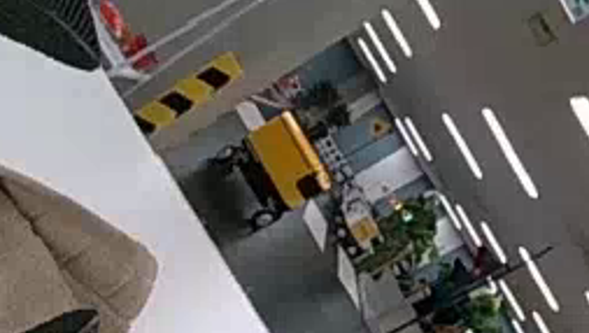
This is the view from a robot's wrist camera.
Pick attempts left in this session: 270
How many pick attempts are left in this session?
270 pick attempts
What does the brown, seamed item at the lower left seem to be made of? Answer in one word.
Fabric
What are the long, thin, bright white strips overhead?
They are ceiling lights.
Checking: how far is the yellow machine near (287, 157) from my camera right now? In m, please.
about 4.09 m
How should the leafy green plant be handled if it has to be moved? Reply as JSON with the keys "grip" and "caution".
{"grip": "hold it by its base or container, not by the leaves", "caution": "move it slowly and keep it upright so the leaves and stems aren't damaged"}
